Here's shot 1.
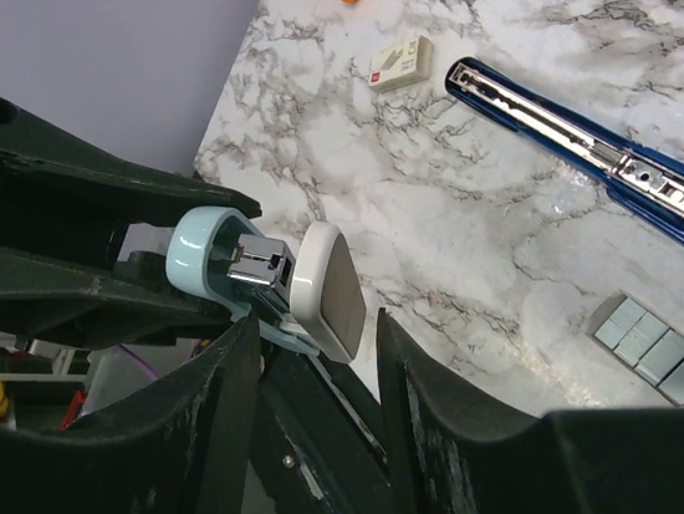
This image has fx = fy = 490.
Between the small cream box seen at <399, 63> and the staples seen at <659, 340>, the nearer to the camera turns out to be the staples.
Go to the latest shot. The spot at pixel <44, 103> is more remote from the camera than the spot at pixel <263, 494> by 6 inches.
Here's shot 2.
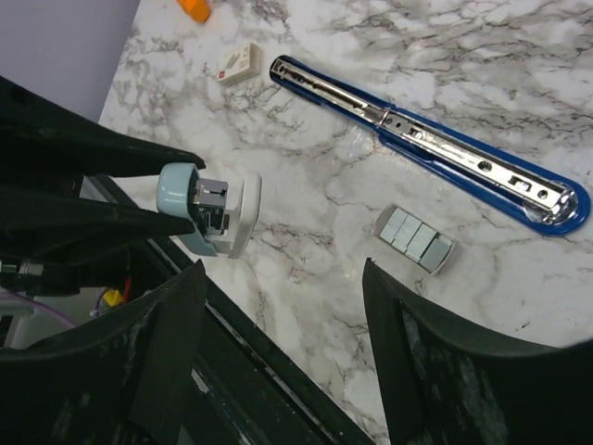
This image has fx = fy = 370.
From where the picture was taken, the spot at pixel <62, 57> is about 23 inches away.
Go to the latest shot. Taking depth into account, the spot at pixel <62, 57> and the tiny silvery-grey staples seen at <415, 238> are 25 inches apart.
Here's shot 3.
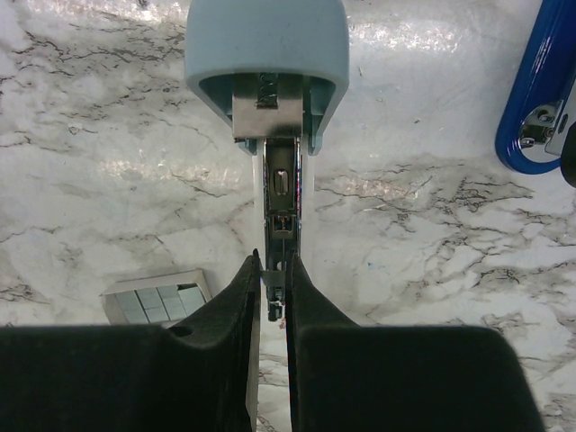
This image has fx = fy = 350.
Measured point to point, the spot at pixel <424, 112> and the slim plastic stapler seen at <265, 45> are 5 inches apart.
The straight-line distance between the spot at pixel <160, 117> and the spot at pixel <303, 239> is 4 inches.
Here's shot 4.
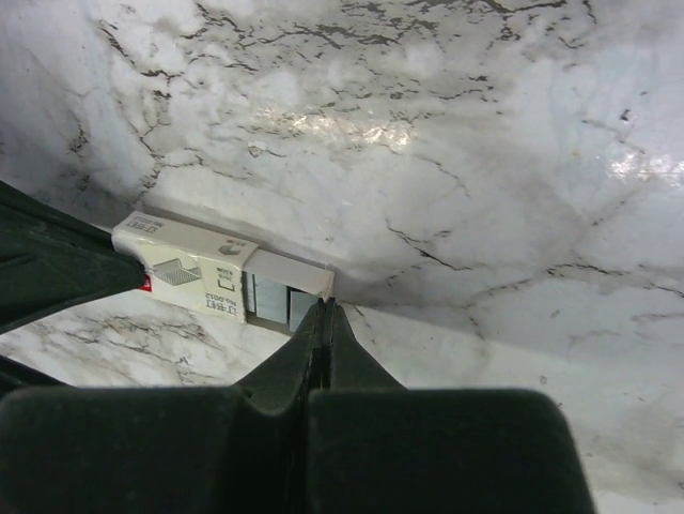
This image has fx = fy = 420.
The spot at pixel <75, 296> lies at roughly 6 inches from the camera.
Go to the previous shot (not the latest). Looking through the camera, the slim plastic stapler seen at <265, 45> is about 2 inches away.
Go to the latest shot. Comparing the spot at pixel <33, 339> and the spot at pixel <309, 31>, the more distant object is the spot at pixel <33, 339>.
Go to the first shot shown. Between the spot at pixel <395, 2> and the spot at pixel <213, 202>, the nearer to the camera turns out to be the spot at pixel <213, 202>.
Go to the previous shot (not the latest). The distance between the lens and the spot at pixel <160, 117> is 7 inches.
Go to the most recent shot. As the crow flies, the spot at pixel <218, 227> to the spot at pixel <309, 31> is 3 inches.
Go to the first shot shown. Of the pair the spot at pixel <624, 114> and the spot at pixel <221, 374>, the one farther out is the spot at pixel <624, 114>.
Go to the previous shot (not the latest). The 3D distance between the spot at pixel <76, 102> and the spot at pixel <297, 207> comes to 5 inches.
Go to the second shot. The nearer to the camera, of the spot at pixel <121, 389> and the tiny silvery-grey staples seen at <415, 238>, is the spot at pixel <121, 389>.
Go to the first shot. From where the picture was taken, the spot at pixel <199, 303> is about 6 inches away.
